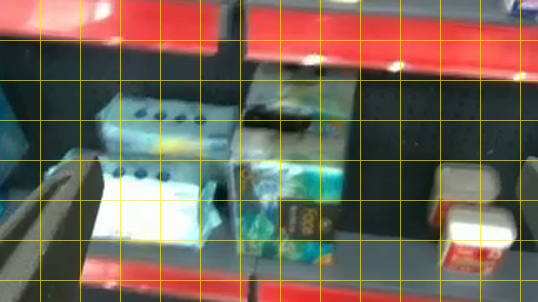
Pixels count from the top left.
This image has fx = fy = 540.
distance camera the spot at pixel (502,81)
74.6 cm
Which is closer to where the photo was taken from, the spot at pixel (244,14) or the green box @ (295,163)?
The spot at pixel (244,14)
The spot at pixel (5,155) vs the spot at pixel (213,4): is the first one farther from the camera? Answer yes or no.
Yes
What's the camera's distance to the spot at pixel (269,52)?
45.8 cm
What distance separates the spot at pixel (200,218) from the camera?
71.5 cm
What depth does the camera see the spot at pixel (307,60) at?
45.7 cm
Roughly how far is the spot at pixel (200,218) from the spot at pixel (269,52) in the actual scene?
32.2 cm
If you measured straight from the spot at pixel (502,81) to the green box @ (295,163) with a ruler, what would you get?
33.9 cm
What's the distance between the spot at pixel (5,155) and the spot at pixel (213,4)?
52.8 cm
